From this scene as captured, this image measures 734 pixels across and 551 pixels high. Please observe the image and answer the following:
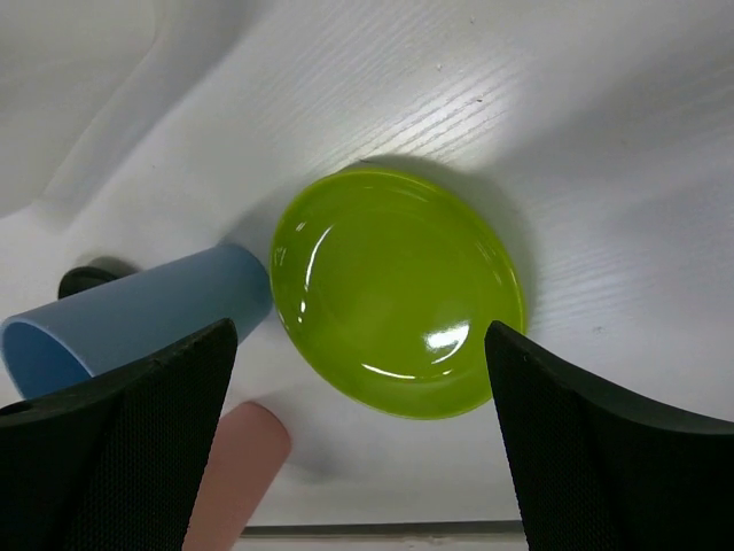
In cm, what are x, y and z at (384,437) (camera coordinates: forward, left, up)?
(31.3, -0.5, -11.5)

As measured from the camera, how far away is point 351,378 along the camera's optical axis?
11.16 inches

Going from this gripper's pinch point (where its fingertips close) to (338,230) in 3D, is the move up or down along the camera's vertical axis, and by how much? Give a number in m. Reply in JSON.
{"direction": "up", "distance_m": 0.042}

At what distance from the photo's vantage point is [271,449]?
34.3cm

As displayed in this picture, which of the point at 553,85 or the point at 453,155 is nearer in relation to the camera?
the point at 553,85

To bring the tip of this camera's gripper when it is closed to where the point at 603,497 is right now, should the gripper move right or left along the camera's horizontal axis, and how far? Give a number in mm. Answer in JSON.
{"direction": "right", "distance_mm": 42}

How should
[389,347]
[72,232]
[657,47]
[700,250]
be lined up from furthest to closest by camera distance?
[72,232], [389,347], [700,250], [657,47]

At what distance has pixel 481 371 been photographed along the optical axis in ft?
0.802

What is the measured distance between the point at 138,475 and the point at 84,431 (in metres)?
0.022

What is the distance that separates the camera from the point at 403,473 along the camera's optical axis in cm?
32.0

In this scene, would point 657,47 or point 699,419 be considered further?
point 657,47

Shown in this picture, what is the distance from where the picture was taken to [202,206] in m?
0.298

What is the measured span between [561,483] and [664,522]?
0.095 feet

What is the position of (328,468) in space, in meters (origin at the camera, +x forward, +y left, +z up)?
(0.357, 0.039, -0.156)

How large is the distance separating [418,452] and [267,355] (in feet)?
0.418

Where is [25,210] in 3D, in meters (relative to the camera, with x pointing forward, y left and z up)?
(0.395, 0.312, 0.055)

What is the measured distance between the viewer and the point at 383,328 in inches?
10.50

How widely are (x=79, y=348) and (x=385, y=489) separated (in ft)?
0.779

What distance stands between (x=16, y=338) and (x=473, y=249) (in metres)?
0.230

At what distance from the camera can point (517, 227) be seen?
0.213 m

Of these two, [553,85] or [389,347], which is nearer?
[553,85]

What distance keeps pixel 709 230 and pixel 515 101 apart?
0.309 ft

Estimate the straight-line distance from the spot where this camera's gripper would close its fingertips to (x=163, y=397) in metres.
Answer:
0.065

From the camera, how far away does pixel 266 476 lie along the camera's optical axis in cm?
33.6

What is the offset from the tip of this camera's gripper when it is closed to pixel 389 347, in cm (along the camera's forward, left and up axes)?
(12.1, -1.3, -2.6)

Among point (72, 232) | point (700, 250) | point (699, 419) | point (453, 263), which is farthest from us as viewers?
point (72, 232)

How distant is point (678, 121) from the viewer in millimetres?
170
